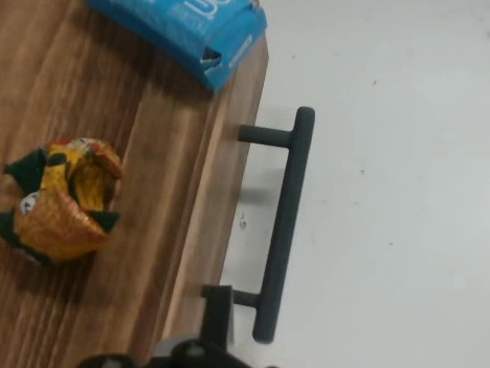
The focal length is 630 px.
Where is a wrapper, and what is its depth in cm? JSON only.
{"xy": [60, 201], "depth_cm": 32.6}
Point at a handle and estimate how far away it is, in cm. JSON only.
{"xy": [282, 223], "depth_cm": 45.2}
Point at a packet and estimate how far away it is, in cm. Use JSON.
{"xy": [172, 4], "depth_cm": 39.0}
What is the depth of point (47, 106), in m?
0.431
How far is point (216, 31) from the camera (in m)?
0.382
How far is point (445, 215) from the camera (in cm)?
51.3
